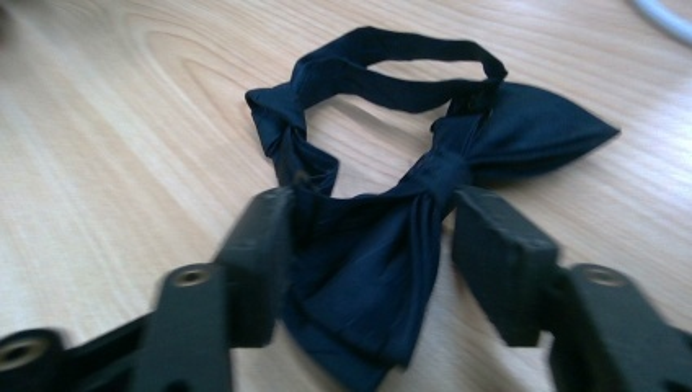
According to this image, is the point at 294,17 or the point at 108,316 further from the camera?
the point at 294,17

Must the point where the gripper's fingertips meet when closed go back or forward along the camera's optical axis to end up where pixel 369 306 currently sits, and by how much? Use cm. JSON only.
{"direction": "back", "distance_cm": 2.8}

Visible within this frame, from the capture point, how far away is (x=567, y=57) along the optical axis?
14.4cm

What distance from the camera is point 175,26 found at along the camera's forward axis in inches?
7.55

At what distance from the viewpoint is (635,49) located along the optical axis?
143mm

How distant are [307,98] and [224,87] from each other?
0.048 meters

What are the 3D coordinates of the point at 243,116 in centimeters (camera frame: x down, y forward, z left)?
(-3.3, 14.8, 4.2)

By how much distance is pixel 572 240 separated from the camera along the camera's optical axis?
0.345 feet

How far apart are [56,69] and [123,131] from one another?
2.92 inches

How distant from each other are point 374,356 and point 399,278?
0.063 ft

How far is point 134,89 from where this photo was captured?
0.167 meters

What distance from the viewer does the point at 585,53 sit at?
14.5cm

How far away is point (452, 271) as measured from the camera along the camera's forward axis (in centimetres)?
9.1

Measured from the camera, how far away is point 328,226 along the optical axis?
9.6 cm

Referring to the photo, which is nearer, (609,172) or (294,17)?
(609,172)

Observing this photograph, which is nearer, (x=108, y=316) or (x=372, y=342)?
(x=372, y=342)

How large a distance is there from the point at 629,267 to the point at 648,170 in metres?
0.037

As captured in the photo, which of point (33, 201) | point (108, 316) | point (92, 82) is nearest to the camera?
point (108, 316)

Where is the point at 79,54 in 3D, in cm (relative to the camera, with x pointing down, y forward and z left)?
(-7.6, 18.9, 14.3)

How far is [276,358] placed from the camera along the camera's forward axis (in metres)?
0.088

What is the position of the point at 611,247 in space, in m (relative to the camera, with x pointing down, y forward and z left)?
(0.015, 0.103, -0.078)

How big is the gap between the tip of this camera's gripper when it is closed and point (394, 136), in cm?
3.7

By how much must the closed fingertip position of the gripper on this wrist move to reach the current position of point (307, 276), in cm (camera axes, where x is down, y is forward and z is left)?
(1.5, -2.0, 1.9)

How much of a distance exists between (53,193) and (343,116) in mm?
118

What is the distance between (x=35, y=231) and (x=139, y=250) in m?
0.046

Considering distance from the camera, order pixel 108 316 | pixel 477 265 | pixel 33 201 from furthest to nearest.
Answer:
pixel 33 201
pixel 108 316
pixel 477 265

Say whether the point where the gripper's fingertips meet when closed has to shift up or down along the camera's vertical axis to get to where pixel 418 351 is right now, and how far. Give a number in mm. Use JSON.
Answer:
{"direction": "down", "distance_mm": 32}
